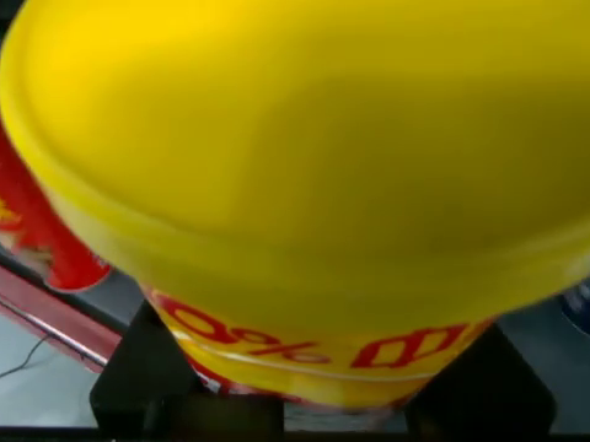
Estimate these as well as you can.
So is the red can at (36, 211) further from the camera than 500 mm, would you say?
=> no
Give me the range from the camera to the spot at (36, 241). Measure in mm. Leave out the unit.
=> 230
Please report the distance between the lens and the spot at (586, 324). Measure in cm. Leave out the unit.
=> 31.1
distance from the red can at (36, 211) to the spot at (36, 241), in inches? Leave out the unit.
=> 1.0
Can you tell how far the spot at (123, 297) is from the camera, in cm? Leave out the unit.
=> 31.4
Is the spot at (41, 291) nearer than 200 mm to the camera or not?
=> no
